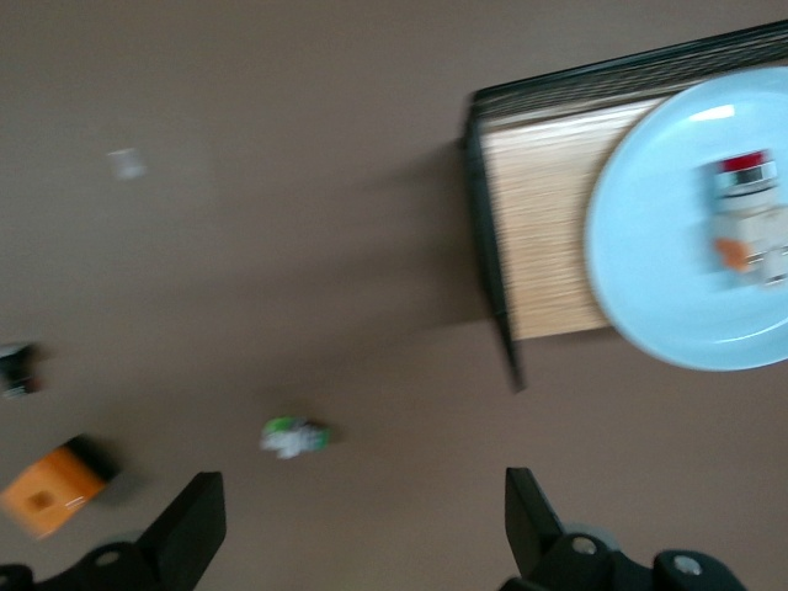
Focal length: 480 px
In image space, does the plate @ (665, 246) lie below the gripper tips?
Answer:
No.
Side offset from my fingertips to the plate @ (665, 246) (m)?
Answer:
Right: 0.18 m.
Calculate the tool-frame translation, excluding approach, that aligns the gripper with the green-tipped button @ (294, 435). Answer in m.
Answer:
Left: 0.11 m; down: 0.12 m.
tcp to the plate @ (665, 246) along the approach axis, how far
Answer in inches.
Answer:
6 in.
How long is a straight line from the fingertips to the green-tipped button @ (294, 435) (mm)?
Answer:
392 mm.
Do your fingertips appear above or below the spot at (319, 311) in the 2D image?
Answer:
Below.
